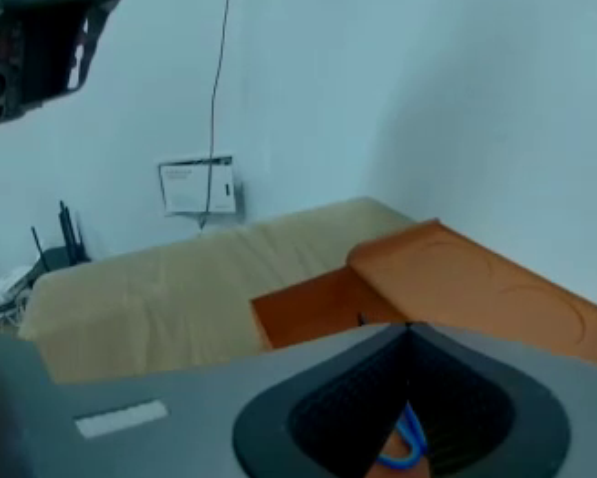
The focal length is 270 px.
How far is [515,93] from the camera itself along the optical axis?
0.781 feet

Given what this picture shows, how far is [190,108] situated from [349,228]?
87.8 centimetres

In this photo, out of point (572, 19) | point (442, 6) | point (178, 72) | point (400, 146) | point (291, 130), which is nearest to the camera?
point (572, 19)

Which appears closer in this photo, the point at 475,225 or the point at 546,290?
the point at 546,290

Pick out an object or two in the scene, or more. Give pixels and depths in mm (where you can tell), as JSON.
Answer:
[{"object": "scissors", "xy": [400, 440]}, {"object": "container", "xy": [479, 285], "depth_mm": 212}]

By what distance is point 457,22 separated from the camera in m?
0.28

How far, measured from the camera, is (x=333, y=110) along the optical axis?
0.61 m

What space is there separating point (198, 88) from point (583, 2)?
3.780ft

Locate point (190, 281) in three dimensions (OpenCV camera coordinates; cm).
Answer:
(-14.0, 5.6, 38.0)

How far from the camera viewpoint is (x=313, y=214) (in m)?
0.54

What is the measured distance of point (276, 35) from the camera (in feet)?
2.53

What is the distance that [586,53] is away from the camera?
0.463 ft

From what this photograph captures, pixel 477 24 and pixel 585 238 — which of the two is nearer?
pixel 585 238

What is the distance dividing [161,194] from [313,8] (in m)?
0.91

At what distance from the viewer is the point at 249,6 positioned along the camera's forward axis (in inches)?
34.73

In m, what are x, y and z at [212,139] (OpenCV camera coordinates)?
(-0.357, -0.378, 1.105)

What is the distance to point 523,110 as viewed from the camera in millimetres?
236

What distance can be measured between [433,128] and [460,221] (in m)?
0.16
